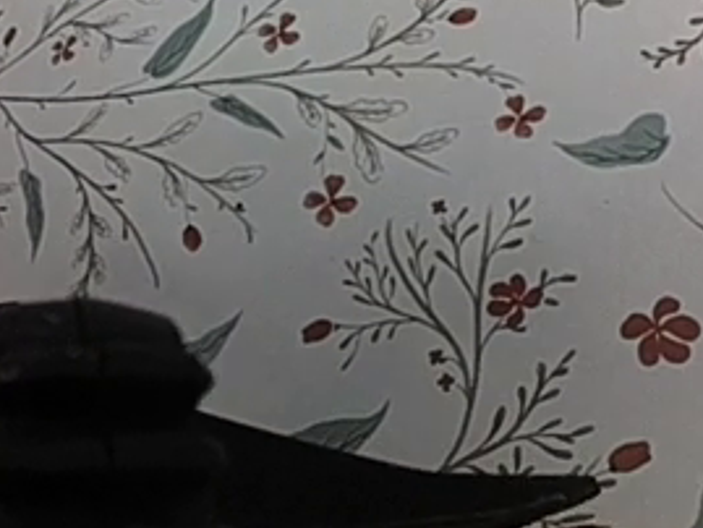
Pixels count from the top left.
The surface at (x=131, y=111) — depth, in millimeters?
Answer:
276 millimeters
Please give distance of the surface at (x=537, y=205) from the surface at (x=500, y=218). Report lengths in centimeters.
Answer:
1.0 centimeters
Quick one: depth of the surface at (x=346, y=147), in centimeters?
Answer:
24.2 centimeters
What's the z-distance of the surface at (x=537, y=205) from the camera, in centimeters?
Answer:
21.6 centimeters
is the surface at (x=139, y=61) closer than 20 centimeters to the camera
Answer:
Nope
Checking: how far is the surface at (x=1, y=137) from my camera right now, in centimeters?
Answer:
29.5 centimeters
